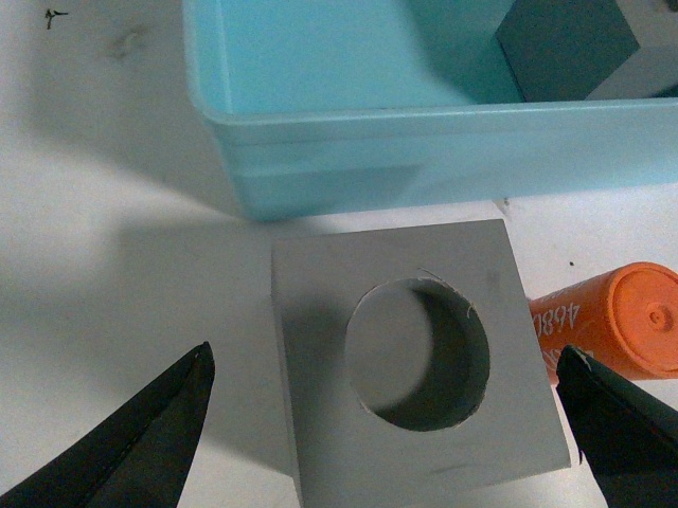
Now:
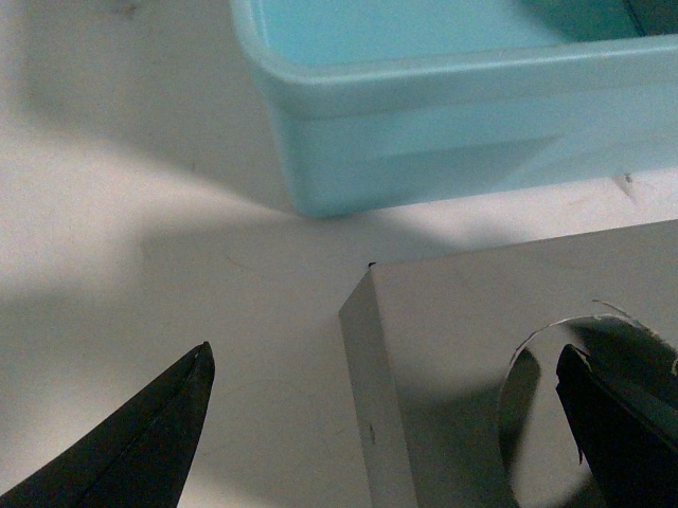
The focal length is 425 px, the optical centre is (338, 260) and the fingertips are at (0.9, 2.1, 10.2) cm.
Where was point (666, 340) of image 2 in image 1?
[462, 294]
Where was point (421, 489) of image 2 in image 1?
[291, 380]
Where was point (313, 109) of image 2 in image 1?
[236, 140]
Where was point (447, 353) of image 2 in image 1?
[316, 295]
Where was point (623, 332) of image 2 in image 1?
[438, 290]
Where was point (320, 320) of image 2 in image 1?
[255, 298]
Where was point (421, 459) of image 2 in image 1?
[292, 360]
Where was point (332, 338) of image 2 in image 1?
[263, 311]
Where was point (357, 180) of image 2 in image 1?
[281, 190]
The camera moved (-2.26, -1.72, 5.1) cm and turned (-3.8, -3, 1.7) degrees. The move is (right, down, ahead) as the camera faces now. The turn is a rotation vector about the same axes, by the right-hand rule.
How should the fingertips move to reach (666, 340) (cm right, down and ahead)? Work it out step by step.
In image 1: (462, 294)
Lens distortion: small
With the camera's turn undone = (462, 294) rotated by (3.8, 3, -1.7) degrees = (487, 262)
Disparity in x = 487 − 666 = -179 px
Pixels from centre = 487 − 338 = 149 px
Depth = (focal length × move right − pixels from centre × move ahead) / disparity = (425 × (-2.26) − 149 × 5.1) / (-179) = (-960.5 − 759.9) / (-179) = -1720.4 / (-179) = 9.6 cm
Right of the camera = (x − centre x) × depth / focal length = (666 − 338) × 9.6 / 425 = 7.4 cm
Down from the camera = (y − centre y) × depth / focal length = (340 − 260) × 9.6 / 425 = 1.8 cm
From the fingertips = (right, down, depth) − fingertips = (7.4, 1.8, 9.6) − (0.9, 2.1, 10.2) = (6.5, -0.3, -0.6) cm
Between the fingers? no
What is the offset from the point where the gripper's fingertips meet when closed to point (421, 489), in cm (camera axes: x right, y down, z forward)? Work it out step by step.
In image 1: (291, 380)
Lens distortion: small
With the camera's turn undone = (291, 380) rotated by (3.8, 3, -1.7) degrees = (317, 351)
Disparity in y = 351 − 489 = -138 px
Pixels from centre = 351 − 260 = 91 px
Depth = (focal length × move down − pixels from centre × move ahead) / disparity = (425 × (-1.72) − 91 × 5.1) / (-138) = (-731 − 464.1) / (-138) = -1195.1 / (-138) = 8.7 cm
Right of the camera = (x − centre x) × depth / focal length = (421 − 338) × 8.7 / 425 = 1.7 cm
Down from the camera = (y − centre y) × depth / focal length = (489 − 260) × 8.7 / 425 = 4.7 cm
From the fingertips = (right, down, depth) − fingertips = (1.7, 4.7, 8.7) − (0.9, 2.1, 10.2) = (0.8, 2.6, -1.5) cm
Between the fingers? maybe
